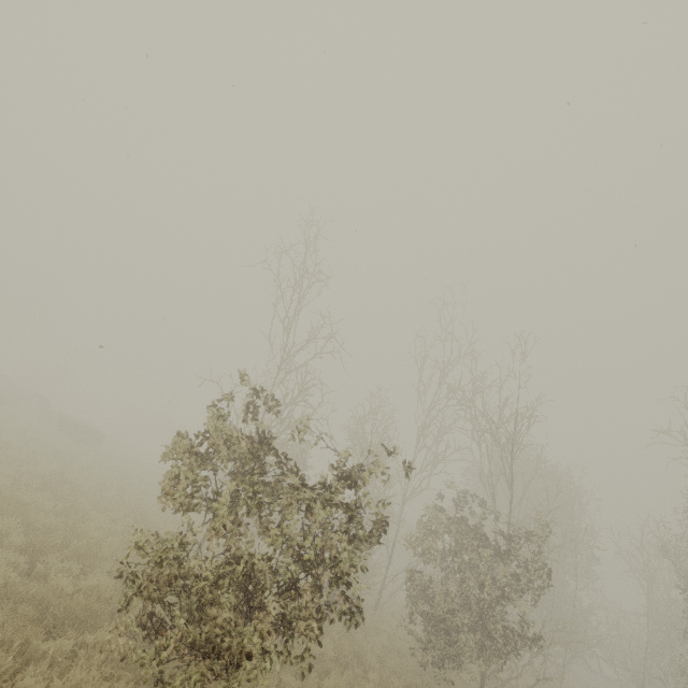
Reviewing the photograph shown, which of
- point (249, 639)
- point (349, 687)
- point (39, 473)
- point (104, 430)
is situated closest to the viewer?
point (249, 639)

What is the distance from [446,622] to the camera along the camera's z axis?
10.2 meters

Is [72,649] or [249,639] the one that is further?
[72,649]

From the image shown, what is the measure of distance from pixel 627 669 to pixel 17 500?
28737 mm

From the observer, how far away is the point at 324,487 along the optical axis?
5.23 metres

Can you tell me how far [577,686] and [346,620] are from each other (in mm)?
27550

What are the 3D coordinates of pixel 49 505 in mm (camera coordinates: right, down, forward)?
(-8580, 4721, 10039)

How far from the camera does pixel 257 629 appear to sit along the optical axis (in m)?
4.02

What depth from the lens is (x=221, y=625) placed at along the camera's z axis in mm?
4387

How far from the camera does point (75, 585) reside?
738 cm

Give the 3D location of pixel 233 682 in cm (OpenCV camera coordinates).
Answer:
(-137, 421, 428)

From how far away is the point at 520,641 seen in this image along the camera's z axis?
952cm

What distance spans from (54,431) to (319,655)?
2497 centimetres

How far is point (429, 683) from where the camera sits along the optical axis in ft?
34.2

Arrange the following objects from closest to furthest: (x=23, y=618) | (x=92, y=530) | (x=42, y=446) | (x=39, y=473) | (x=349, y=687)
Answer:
(x=23, y=618) → (x=349, y=687) → (x=92, y=530) → (x=39, y=473) → (x=42, y=446)

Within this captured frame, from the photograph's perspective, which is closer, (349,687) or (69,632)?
(69,632)

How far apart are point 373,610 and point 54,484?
14413 millimetres

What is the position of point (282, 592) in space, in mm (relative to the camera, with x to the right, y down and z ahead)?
(-913, 3677, 5082)

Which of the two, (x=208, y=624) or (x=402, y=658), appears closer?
(x=208, y=624)

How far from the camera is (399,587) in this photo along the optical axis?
1681 centimetres

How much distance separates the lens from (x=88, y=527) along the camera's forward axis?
372 inches
